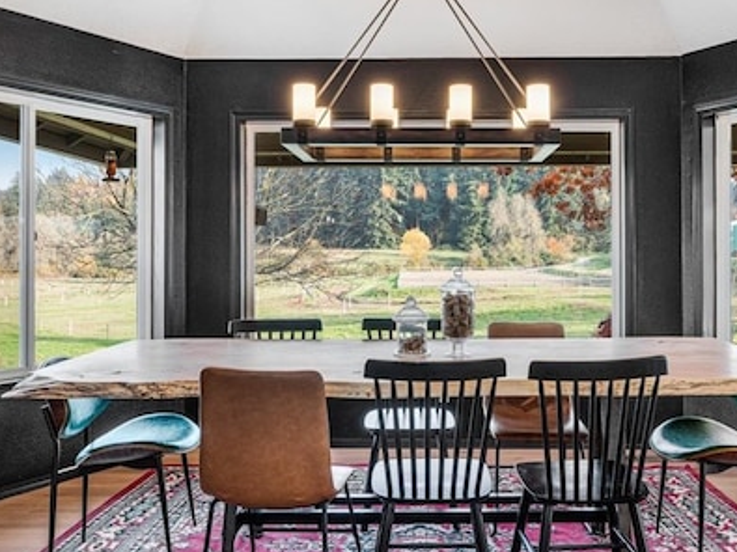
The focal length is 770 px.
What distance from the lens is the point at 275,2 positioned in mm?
4443

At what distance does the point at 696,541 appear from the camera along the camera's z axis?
321cm

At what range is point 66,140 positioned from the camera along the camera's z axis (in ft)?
14.8

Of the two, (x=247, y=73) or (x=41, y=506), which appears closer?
(x=41, y=506)

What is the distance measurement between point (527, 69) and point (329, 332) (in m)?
2.12

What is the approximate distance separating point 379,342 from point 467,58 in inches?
81.9

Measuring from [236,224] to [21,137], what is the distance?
4.13ft

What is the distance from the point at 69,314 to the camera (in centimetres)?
454

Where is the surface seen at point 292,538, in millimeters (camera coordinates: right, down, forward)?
(-321, 1120, 3381)

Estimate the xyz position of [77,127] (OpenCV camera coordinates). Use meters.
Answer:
(-1.67, -0.86, 4.56)

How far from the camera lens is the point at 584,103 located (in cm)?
460

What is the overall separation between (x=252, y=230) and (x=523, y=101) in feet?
6.21

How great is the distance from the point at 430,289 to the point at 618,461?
269cm

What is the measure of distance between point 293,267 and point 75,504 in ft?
6.17

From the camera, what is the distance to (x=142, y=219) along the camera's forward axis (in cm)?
481

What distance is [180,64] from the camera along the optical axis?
480 cm

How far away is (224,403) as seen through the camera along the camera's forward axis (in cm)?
239

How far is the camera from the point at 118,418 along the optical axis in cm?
460

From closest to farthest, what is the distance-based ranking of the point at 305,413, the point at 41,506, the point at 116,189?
1. the point at 305,413
2. the point at 41,506
3. the point at 116,189

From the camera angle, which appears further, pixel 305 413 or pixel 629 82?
pixel 629 82

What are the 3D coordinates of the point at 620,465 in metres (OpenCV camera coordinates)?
(0.81, 0.61, 2.43)

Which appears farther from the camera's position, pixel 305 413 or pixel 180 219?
pixel 180 219

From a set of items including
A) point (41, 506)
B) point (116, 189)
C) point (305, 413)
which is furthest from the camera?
point (116, 189)
